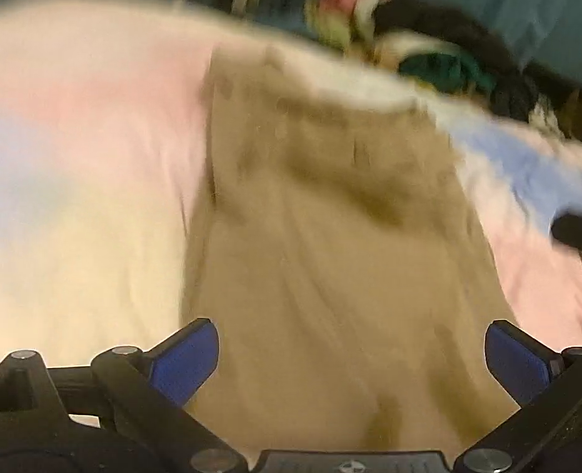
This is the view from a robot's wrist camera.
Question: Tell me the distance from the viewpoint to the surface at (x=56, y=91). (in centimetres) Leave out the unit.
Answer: 36.7

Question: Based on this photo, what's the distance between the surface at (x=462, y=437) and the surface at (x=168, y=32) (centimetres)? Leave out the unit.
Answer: 51.9

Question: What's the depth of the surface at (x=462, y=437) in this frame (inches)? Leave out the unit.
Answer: 9.6

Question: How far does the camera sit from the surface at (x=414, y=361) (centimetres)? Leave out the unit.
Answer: 27.0

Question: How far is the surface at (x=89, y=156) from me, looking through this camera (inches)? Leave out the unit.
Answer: 13.0

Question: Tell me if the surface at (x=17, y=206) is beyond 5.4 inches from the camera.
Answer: yes

